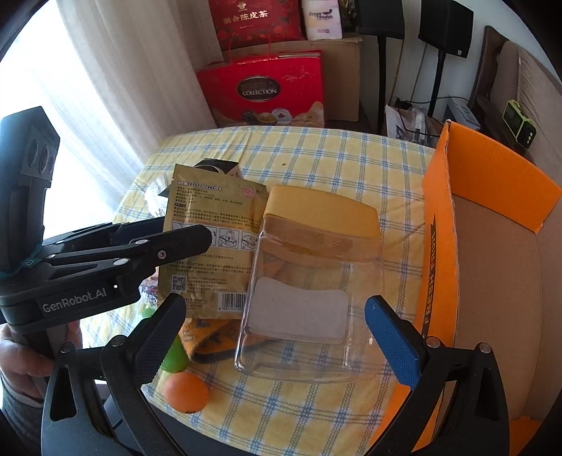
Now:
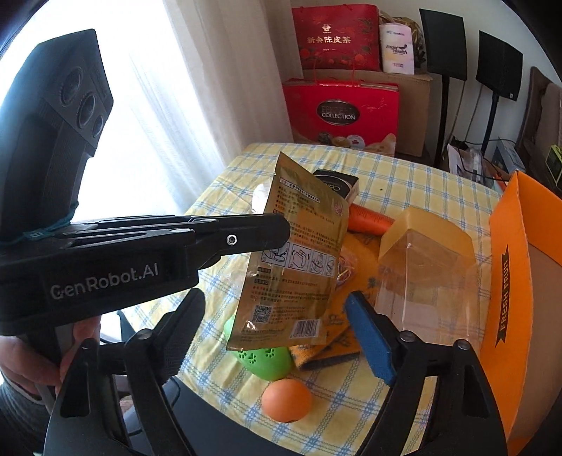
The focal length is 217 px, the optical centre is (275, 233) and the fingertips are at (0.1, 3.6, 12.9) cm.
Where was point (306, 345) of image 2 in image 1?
[191, 337]
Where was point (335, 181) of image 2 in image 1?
[214, 170]
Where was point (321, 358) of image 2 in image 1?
[214, 351]
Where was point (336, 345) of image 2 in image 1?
[225, 338]
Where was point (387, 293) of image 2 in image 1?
[275, 283]
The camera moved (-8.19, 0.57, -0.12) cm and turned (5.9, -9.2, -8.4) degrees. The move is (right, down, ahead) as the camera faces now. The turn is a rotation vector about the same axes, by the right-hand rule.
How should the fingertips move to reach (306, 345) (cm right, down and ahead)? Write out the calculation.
In image 1: (191, 337)
Lens distortion: too large to triangulate
Estimated depth ≈ 15.2 cm
Right of the camera ≈ 2.4 cm
Down from the camera ≈ 8.8 cm
Offset = (right, down, depth) - fingertips = (2.4, 8.8, 15.2) - (0.1, 3.6, 12.9) = (2.3, 5.2, 2.3) cm
Between the fingers? no
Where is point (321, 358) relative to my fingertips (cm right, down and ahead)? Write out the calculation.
In image 1: (214, 351)
Lens distortion: too large to triangulate
Estimated depth ≈ 15.8 cm
Right of the camera ≈ 3.9 cm
Down from the camera ≈ 10.6 cm
Offset = (right, down, depth) - fingertips = (3.9, 10.6, 15.8) - (0.1, 3.6, 12.9) = (3.8, 7.0, 2.9) cm
Between the fingers? no
